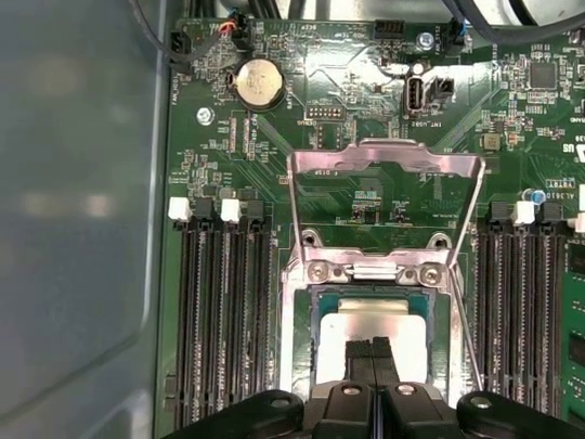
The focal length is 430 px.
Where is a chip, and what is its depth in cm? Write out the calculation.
Pixel: (579, 346)
Edge pixels: (580, 336), (580, 365)
Size in pixels = 365 − 336 = 29 px
True size ≈ 1.1 cm
Depth = focal length × true size ÷ size in pixels = 430 × 1.1 ÷ 29 = 16.3 cm
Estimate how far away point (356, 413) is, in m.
0.096
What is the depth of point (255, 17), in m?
0.202
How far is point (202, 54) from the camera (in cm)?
17.3
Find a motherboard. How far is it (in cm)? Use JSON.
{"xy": [525, 284], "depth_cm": 17.8}
